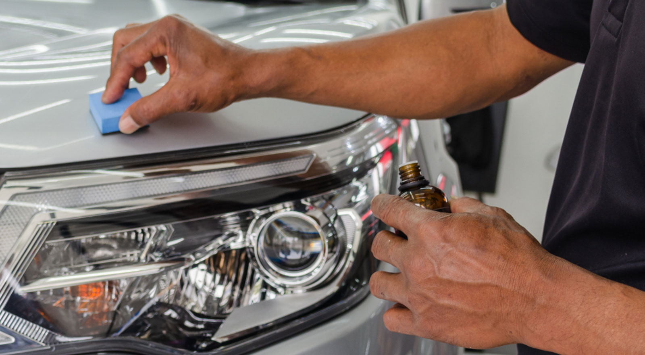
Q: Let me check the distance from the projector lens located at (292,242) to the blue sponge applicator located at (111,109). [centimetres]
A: approx 22.2 cm
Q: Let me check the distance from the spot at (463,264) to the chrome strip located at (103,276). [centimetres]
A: approx 33.5 cm
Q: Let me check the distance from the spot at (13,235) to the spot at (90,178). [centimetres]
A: approx 8.3 cm
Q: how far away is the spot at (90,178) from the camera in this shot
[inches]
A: Roughly 30.3 in.
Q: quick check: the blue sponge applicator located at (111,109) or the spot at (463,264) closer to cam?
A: The spot at (463,264) is nearer the lens.
